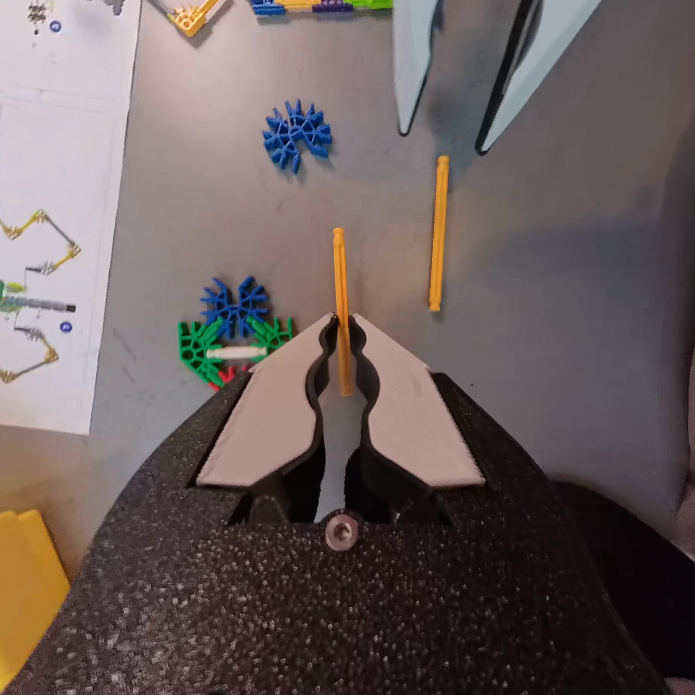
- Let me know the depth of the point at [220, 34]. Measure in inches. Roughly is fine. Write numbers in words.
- seven inches
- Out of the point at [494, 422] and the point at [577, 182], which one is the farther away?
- the point at [577, 182]
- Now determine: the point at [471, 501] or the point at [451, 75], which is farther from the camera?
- the point at [451, 75]
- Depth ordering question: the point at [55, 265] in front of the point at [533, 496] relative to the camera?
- no
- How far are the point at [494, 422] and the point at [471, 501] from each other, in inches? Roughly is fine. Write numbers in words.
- one inch
